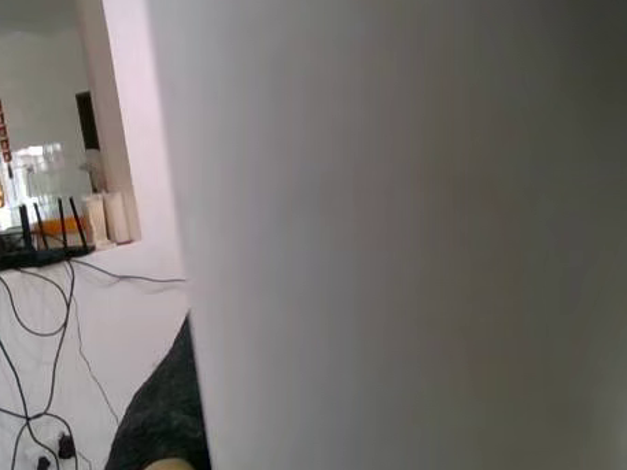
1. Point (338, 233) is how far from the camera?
The estimated depth of point (338, 233) from the camera is 4.8 centimeters.
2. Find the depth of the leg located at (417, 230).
The leg located at (417, 230) lies at roughly 4.6 centimeters from the camera.
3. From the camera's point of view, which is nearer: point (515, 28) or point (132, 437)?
Between point (515, 28) and point (132, 437), the one that comes first in depth is point (515, 28).
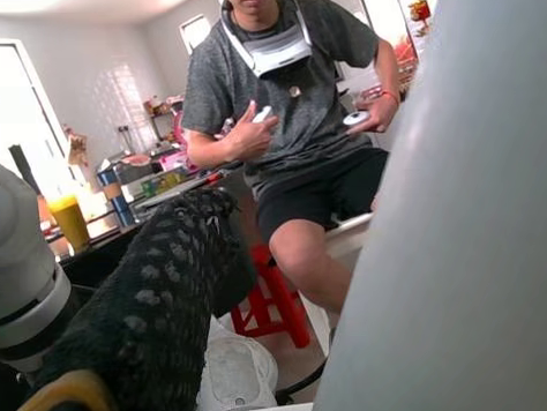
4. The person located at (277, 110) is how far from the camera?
The estimated depth of the person located at (277, 110) from the camera is 102.7 centimeters.
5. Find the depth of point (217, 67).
Point (217, 67) lies at roughly 101.2 centimeters from the camera.
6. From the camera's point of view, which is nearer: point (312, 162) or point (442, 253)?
Between point (312, 162) and point (442, 253), the one that comes first in depth is point (442, 253).
